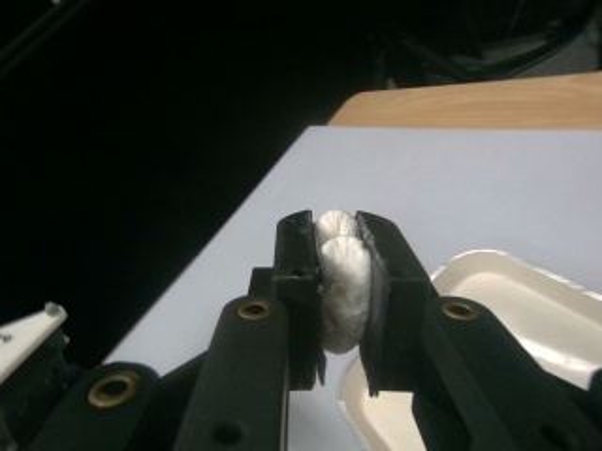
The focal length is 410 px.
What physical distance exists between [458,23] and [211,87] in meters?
0.850

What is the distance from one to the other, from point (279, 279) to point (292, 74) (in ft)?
4.188

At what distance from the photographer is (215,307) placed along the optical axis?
0.456 m

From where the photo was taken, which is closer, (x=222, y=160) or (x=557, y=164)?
(x=557, y=164)

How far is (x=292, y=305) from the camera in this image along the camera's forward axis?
0.080 m

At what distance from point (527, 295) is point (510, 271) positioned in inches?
0.72

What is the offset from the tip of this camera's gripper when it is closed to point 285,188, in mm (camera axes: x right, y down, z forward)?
(-28, -55, 426)

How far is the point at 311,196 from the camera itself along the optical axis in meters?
0.490

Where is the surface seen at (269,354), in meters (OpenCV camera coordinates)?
(-0.005, 0.020, 0.062)

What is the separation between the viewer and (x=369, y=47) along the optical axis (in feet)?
4.669

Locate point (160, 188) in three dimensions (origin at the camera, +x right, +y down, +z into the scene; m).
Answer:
(-0.378, -0.099, 1.092)

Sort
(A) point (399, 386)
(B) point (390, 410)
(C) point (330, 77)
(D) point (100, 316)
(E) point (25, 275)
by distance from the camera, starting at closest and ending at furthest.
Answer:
(A) point (399, 386) < (B) point (390, 410) < (E) point (25, 275) < (D) point (100, 316) < (C) point (330, 77)

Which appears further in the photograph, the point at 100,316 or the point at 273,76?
the point at 273,76

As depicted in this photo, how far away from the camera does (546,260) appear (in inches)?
10.74

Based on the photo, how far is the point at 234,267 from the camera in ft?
1.594

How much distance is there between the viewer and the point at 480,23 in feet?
4.422

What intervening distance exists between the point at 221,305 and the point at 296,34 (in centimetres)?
104.6

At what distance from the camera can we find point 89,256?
1.025 meters

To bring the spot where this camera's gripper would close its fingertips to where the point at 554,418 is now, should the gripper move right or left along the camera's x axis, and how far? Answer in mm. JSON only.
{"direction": "right", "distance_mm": 25}

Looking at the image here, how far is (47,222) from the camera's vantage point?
0.965 m

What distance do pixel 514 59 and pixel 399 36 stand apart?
391mm

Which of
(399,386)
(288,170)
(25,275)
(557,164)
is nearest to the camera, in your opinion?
(399,386)

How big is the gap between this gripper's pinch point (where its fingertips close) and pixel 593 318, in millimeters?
201

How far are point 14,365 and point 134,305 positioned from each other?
3.223 feet

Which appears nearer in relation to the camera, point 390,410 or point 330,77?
point 390,410

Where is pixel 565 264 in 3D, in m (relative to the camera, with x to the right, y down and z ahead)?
(0.169, 0.025, 0.264)

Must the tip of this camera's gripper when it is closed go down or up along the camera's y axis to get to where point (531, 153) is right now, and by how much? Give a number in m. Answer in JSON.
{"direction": "up", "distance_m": 0.066}
